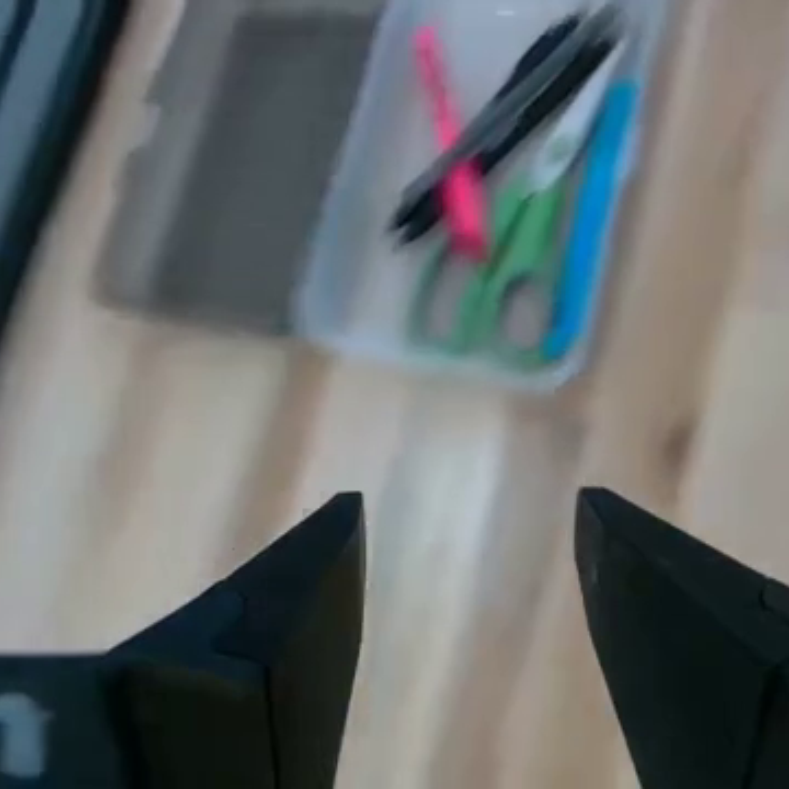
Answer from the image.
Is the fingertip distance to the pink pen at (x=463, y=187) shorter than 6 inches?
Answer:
No.
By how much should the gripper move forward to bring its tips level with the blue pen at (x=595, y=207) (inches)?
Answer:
Roughly 9.0 inches ahead of the tips.
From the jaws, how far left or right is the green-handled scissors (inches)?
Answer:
It's 1.7 inches right.
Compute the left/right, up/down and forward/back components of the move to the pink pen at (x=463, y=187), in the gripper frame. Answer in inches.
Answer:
It's 0.5 inches right, 1.4 inches up and 9.8 inches forward.
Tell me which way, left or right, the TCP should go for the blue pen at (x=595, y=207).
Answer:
Right, no doubt.
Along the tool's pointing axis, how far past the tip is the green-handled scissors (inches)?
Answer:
Roughly 9.8 inches.
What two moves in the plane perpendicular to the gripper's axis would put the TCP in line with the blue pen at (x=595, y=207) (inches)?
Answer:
In gripper coordinates, pointing the fingers straight at the blue pen at (x=595, y=207) calls for a shift of 2.7 inches right and 1.2 inches up.
